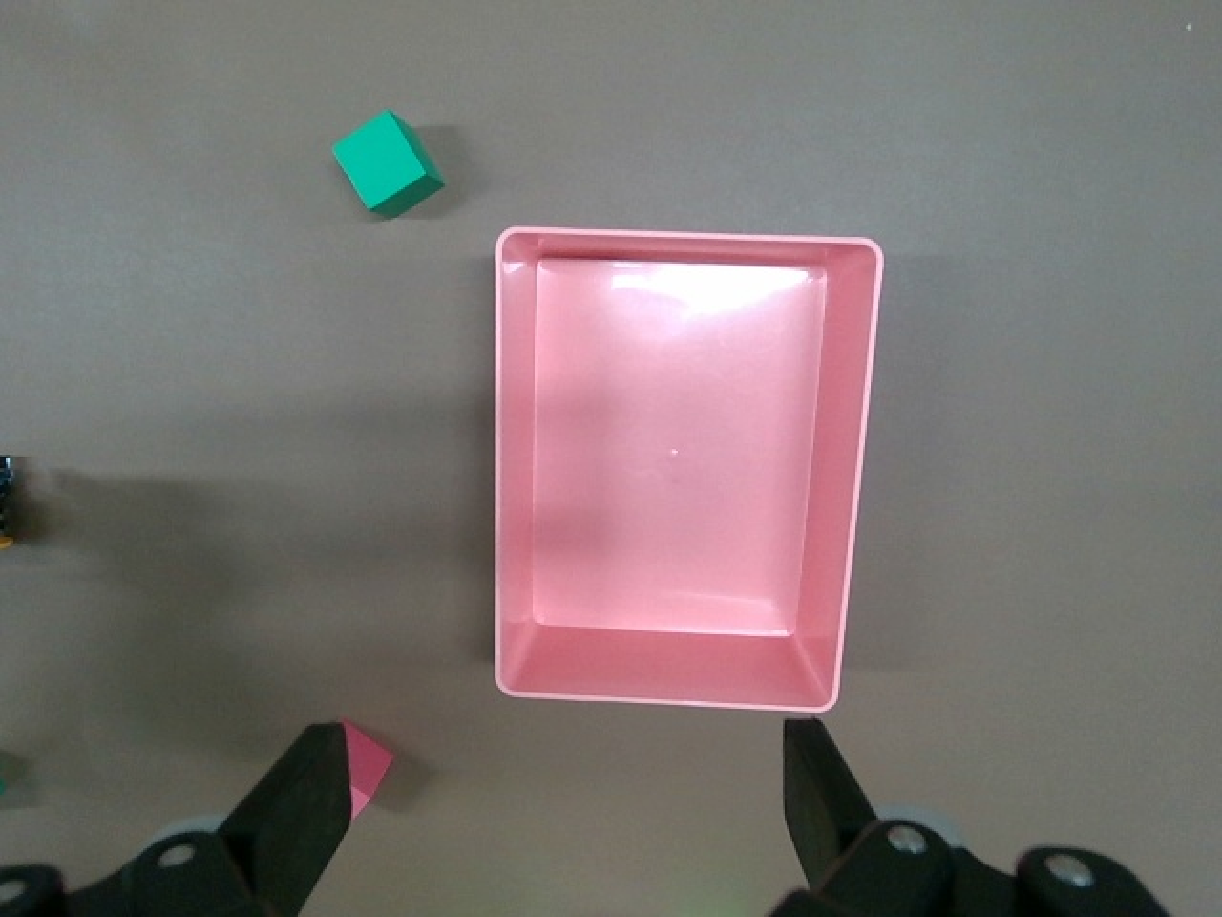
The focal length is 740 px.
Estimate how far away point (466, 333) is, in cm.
57.4
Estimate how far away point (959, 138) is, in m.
0.526
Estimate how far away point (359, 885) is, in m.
0.684
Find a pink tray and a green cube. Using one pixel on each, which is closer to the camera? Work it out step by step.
Pink tray: at (684, 373), depth ≈ 57.1 cm
Green cube: at (384, 161), depth ≈ 50.5 cm
Compare the depths: 50.5 < 57.1
Closer: green cube
